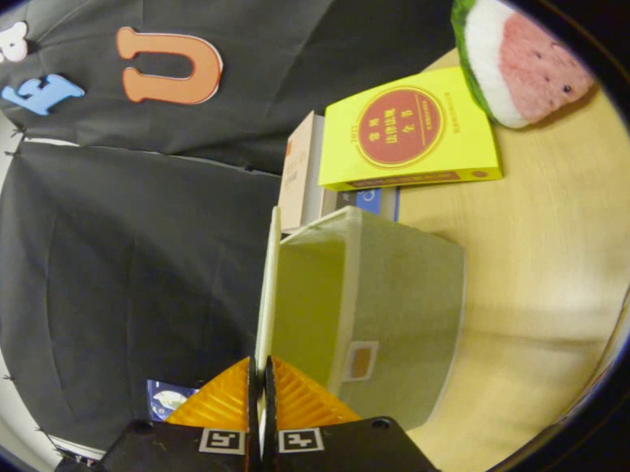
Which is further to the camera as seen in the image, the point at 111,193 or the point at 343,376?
the point at 111,193

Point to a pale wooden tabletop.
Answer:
(551, 271)

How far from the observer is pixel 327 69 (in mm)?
437

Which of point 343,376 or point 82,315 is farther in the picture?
point 82,315

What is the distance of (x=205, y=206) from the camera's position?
920 mm

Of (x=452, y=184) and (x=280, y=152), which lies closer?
(x=452, y=184)

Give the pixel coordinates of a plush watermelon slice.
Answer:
(522,52)

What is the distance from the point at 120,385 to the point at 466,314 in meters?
1.318

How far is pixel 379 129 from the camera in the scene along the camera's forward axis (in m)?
0.346

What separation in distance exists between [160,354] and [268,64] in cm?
121.3

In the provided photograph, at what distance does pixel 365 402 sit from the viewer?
17.4 cm

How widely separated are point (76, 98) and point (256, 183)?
798 millimetres

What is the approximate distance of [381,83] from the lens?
0.452 m

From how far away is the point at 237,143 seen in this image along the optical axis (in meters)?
0.787

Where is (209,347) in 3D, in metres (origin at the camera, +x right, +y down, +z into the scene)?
(-0.422, 0.543, 0.934)

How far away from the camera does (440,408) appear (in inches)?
8.86

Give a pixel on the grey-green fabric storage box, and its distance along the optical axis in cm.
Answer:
(381, 313), 19.5 cm

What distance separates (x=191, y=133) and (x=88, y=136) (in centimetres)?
49.7

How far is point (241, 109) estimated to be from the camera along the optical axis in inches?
24.07

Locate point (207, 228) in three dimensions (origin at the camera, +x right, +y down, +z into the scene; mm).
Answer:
(-404, -36, 929)

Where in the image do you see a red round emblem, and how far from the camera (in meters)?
[409,130], 0.305 meters
